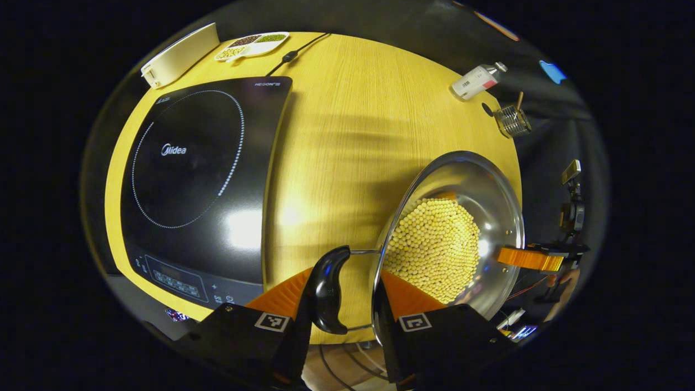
Relative to the camera, the pot at <451, 239> sits at a depth of 0.18 m.
Measured point to point, the pot at <451, 239> and the induction cooktop at <195, 177> are 0.30 m apart.
How much farther the surface at <353, 89> is than the induction cooktop at <195, 177> from the camera: 0.10 m.
distance from the surface at <264, 82> to the surface at <353, 89> is roughly 0.14 m
The surface at <328, 281> appears at a camera distance of 0.10 m.
